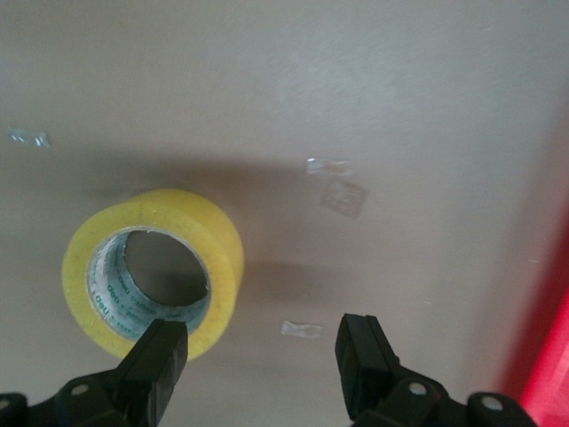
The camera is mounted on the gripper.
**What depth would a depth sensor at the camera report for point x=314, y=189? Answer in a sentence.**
It's roughly 9.7 inches from the lens.

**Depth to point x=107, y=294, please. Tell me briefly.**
Around 9.0 inches.

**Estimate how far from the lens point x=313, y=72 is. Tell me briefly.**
Approximately 8.9 inches.

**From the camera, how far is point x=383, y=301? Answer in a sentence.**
Point x=383, y=301 sits about 10.5 inches away.

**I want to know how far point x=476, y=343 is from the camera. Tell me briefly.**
Roughly 10.9 inches.

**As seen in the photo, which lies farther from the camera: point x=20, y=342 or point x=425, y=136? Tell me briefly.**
Farther: point x=20, y=342

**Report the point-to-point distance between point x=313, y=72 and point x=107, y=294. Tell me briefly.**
roughly 7.9 inches

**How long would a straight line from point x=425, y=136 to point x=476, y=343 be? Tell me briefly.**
6.8 inches

